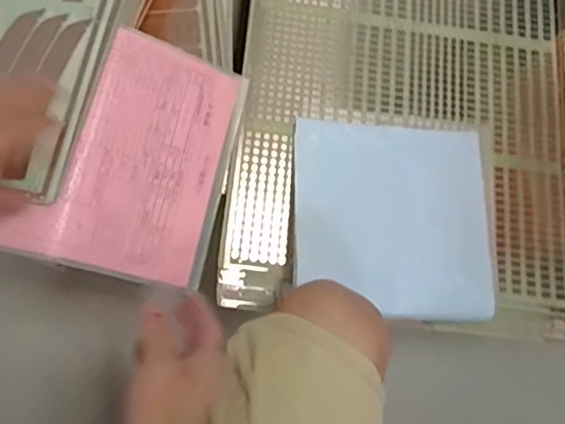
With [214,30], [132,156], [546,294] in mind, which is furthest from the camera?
[546,294]

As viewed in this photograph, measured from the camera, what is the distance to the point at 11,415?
0.726 meters

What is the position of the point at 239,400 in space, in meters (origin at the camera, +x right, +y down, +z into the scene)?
(-0.034, 0.139, 0.438)

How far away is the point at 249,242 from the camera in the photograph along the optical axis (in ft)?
1.930

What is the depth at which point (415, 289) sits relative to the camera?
1.965 ft

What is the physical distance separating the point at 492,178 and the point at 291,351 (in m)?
0.335

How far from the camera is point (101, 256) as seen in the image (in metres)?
0.474

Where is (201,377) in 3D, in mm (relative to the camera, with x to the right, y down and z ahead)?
(-56, 109, 389)

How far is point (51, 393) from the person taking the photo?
0.743 metres

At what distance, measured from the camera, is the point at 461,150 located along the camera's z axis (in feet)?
2.101

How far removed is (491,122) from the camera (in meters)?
0.661

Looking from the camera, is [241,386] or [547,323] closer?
[241,386]

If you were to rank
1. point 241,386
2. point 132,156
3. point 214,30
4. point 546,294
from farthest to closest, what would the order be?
point 546,294 → point 214,30 → point 132,156 → point 241,386

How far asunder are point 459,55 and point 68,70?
45.4 centimetres

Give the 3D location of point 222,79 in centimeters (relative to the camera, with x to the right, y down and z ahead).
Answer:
(-6.1, -13.4, 54.9)

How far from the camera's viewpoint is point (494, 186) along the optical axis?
0.644 metres

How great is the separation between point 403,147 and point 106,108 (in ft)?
1.093

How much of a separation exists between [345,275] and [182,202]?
0.607 ft

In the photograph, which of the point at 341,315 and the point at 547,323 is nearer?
the point at 341,315

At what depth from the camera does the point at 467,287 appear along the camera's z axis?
60.2 cm

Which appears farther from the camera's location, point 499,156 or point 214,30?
point 499,156

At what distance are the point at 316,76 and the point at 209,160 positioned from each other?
18.4cm

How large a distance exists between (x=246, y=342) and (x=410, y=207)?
248 millimetres
